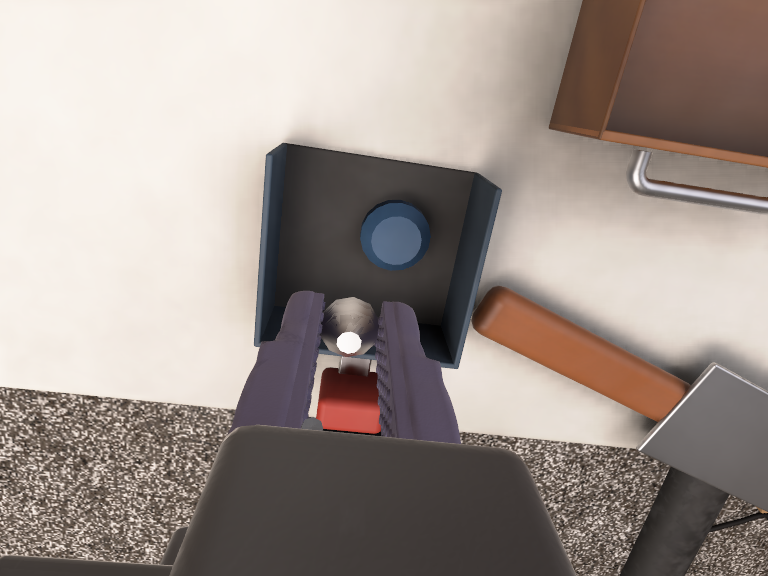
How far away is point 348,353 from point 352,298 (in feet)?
0.06

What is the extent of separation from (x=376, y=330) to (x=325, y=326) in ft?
0.06

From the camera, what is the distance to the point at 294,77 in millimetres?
228

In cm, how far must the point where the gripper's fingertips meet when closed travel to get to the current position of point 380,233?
8.2

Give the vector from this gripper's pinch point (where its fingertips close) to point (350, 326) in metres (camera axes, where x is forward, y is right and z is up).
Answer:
(-0.013, 0.001, -0.002)

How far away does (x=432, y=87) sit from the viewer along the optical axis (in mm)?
232

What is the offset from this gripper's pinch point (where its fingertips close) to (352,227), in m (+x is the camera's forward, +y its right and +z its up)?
(0.085, -0.005, 0.042)

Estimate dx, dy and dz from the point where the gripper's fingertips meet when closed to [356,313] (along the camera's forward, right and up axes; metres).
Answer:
(-0.010, 0.003, 0.002)

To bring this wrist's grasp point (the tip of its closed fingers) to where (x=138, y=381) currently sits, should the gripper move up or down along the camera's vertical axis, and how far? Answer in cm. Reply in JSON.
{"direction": "down", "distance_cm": 4.4}

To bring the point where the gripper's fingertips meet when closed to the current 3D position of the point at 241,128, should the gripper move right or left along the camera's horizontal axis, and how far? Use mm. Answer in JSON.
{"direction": "left", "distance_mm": 57}

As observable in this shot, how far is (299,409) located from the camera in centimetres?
10.4

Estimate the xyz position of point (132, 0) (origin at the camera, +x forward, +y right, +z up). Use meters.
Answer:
(0.213, -0.110, 0.126)

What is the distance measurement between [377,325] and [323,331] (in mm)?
18

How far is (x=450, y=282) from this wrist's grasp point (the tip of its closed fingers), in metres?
0.11

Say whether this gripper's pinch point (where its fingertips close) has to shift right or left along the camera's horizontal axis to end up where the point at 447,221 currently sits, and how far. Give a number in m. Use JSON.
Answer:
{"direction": "right", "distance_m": 0.045}

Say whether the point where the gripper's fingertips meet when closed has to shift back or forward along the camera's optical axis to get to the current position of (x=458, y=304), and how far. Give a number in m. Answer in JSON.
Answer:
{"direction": "forward", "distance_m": 0.076}

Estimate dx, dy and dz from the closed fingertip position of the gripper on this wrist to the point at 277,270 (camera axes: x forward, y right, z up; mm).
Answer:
(92, -45, 20)

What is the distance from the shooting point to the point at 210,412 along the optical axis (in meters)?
1.14

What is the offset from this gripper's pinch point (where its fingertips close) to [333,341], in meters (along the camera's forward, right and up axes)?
(-0.011, -0.005, -0.007)

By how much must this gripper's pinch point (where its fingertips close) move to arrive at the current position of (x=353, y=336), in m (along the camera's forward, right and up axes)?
(-0.013, 0.002, -0.005)
